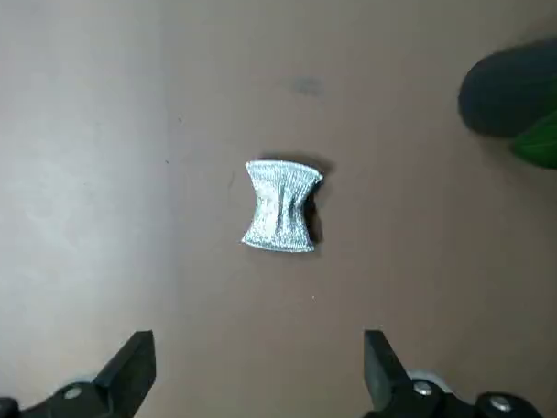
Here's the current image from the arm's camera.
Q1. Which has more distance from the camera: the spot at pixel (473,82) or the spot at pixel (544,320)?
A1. The spot at pixel (544,320)

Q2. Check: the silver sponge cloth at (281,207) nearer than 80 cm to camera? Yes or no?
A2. Yes

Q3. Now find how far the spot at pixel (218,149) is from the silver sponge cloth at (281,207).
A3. Approx. 11 cm

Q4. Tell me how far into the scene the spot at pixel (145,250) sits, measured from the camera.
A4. Approx. 49 cm

